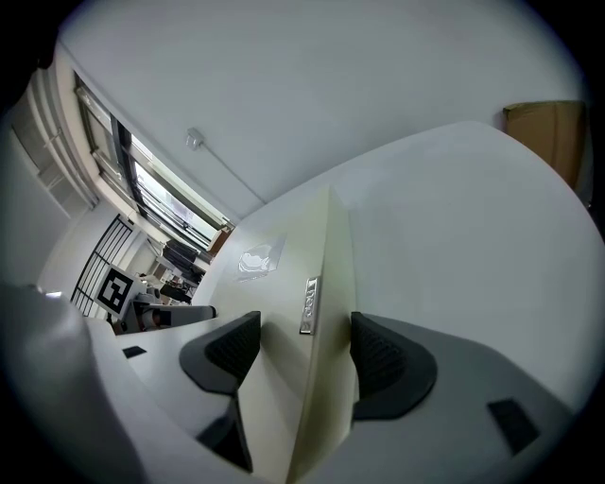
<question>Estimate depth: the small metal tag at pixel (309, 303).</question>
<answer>3.6 inches.</answer>
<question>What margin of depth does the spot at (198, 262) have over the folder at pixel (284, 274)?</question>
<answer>123.7 inches.</answer>
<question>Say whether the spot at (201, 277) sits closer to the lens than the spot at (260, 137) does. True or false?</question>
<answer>False.</answer>
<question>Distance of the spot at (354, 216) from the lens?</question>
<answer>8.6 inches.</answer>
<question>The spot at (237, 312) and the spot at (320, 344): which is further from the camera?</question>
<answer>The spot at (237, 312).</answer>
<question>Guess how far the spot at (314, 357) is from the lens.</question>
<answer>2.7 inches.</answer>
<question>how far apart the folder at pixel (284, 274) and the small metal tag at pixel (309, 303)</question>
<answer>1.4 inches.</answer>
